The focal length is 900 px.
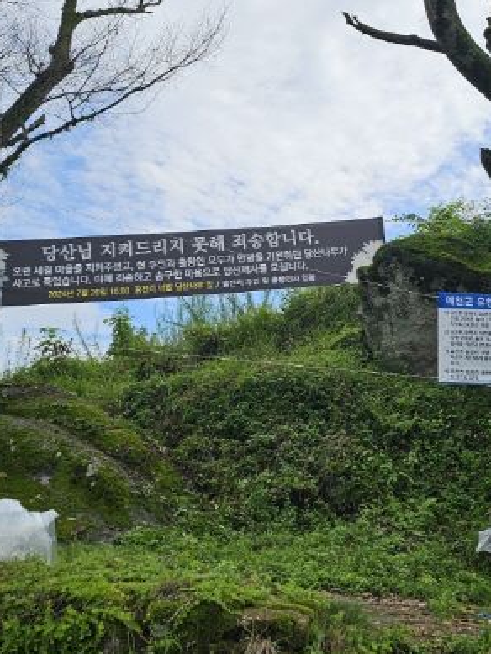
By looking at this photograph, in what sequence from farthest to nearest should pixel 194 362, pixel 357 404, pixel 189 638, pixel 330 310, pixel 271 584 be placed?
pixel 330 310, pixel 194 362, pixel 357 404, pixel 271 584, pixel 189 638

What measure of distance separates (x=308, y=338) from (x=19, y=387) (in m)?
4.68

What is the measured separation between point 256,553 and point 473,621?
1933 millimetres

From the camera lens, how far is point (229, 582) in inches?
168

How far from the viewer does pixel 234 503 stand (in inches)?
327

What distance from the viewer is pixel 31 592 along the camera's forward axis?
4225 mm

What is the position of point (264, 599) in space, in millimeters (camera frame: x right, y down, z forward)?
(93, 1186, 4033)

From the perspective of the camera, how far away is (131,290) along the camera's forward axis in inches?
541

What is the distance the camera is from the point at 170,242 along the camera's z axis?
44.9ft

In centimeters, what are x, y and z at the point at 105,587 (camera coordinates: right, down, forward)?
(-61, 115, 416)

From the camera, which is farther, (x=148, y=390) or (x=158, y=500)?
(x=148, y=390)

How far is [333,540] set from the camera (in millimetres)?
7330

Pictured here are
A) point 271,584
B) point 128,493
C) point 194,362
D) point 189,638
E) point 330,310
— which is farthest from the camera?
point 330,310

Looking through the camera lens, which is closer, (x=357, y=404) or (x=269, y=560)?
(x=269, y=560)

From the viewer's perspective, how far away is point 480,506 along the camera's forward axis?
808 centimetres

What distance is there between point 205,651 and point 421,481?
16.5 ft

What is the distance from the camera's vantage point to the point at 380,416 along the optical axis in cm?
948

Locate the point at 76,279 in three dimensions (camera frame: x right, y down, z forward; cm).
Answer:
(-249, -72, 1366)

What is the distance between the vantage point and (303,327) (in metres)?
14.2

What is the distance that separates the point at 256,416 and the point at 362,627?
5761mm

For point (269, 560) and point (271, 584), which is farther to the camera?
point (269, 560)

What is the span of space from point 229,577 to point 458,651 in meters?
1.16

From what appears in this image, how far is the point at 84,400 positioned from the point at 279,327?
465 cm
